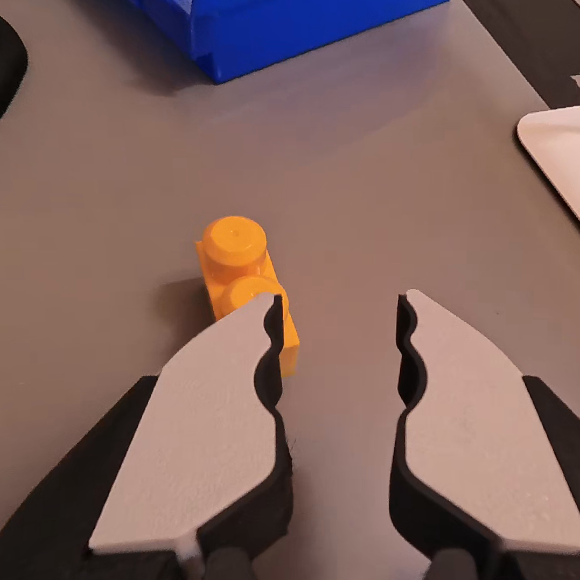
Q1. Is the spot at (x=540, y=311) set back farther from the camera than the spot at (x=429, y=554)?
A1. yes

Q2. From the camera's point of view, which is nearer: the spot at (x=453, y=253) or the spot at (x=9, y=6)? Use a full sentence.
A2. Measured from the camera, the closer of the spot at (x=453, y=253) and the spot at (x=9, y=6) is the spot at (x=453, y=253).

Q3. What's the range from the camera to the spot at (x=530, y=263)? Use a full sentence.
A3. From the viewpoint of this photo, the spot at (x=530, y=263) is 26.5 cm away.

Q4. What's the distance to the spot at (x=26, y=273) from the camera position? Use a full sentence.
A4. The spot at (x=26, y=273) sits 23.9 cm from the camera.

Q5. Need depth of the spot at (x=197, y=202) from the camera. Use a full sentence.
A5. Along the camera's viewing axis, the spot at (x=197, y=202) is 27.1 cm out.

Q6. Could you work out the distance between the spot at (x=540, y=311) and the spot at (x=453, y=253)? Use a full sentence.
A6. distance from the spot at (x=540, y=311) to the spot at (x=453, y=253) is roughly 6.3 cm

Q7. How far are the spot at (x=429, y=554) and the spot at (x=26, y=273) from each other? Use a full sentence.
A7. The segment joining the spot at (x=429, y=554) and the spot at (x=26, y=273) has a length of 23.6 cm.

